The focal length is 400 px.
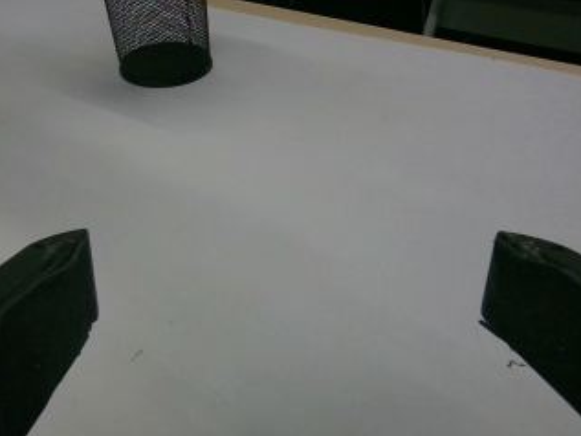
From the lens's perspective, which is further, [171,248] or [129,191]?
[129,191]

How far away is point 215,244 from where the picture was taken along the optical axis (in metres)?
0.206

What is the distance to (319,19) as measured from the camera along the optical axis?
0.509m

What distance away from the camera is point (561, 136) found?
29.5 centimetres

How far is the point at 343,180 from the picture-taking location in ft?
0.818

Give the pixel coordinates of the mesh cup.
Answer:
(160, 39)

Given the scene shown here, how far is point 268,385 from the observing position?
157 mm

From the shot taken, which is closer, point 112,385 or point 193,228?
point 112,385

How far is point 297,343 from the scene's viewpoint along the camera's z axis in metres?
0.171

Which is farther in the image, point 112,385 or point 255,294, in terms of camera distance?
point 255,294

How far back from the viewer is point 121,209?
220 millimetres

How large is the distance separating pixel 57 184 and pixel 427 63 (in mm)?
325

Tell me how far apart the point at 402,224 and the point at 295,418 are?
4.70 inches

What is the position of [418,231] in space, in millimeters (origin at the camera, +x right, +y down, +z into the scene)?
(68, 7, 222)

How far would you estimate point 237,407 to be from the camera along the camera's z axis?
0.150 m

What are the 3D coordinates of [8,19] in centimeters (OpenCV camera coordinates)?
(-32.3, -22.9, 42.4)

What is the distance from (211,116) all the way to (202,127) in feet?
0.053

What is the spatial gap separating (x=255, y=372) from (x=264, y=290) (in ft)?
0.131
